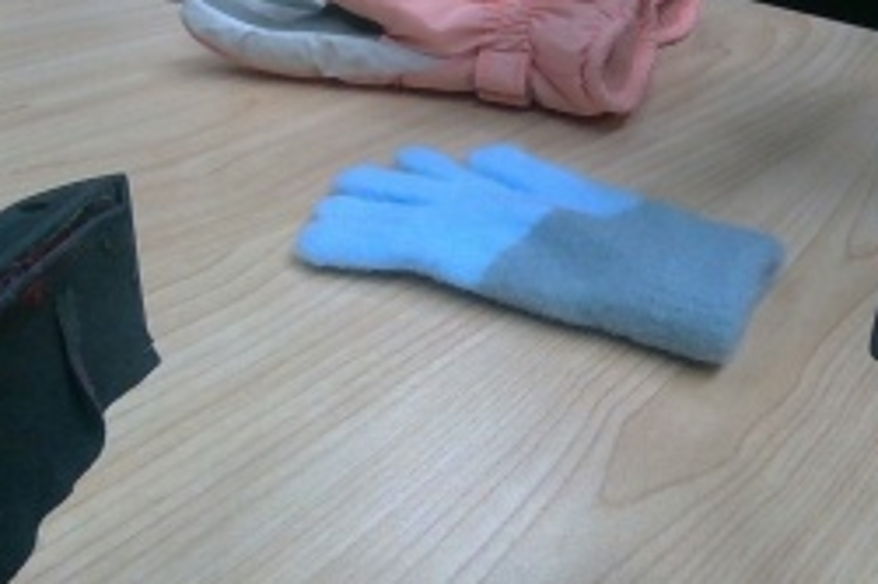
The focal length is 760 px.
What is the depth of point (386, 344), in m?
0.196
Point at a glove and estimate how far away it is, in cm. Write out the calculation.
Pixel: (505, 225)
Edge pixels: (334, 185), (761, 293)
Apparent size = sqrt((761 - 334)**2 + (293 - 185)**2) = 440 px
Real size ~ 13.4 cm
Distance = focal length * real size / apparent size = 760 * 13.4 / 440 = 23.1 cm
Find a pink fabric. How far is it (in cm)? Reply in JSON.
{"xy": [547, 47], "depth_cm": 29.5}
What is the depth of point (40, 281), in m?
0.071
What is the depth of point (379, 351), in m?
0.193
